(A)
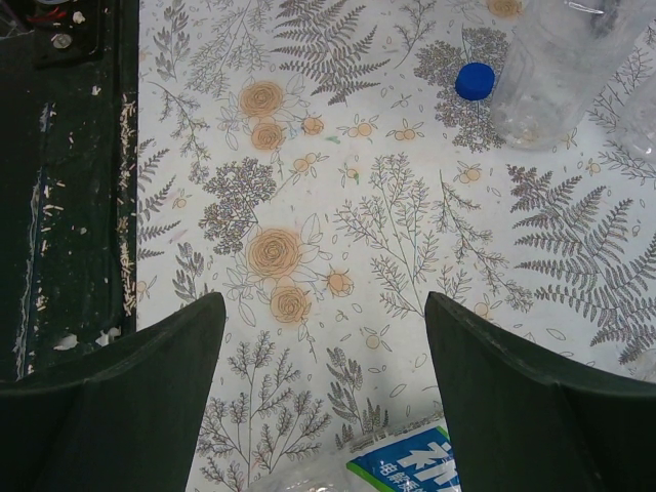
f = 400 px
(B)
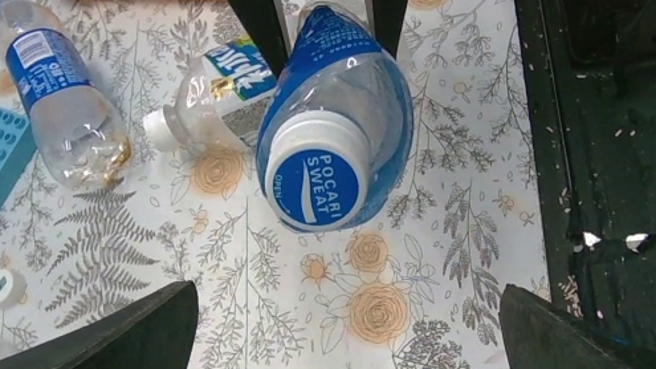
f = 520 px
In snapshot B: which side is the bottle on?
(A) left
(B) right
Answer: (A)
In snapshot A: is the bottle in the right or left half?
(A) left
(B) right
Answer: (B)
